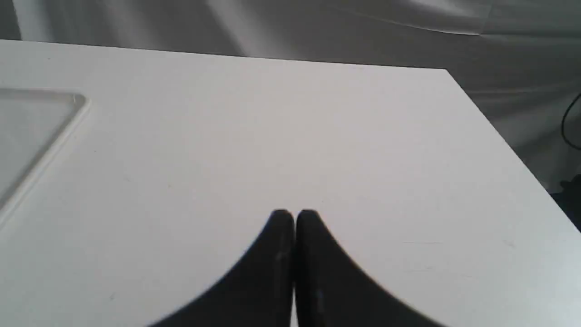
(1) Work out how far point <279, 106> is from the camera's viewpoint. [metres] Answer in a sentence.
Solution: The camera is 0.561 m from point <279, 106>.
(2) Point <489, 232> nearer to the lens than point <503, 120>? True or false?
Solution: True
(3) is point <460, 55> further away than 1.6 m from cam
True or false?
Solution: False
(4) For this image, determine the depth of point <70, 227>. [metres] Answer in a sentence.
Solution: Point <70, 227> sits about 0.336 m away.
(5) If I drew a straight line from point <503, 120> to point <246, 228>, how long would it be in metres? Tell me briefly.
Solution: Looks like 1.232 m.
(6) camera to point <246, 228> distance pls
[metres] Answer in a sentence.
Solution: I'd estimate 0.361 m.
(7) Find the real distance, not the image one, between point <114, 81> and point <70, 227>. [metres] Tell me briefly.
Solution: ~0.280 m
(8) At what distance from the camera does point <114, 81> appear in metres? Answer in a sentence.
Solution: The depth is 0.558 m.
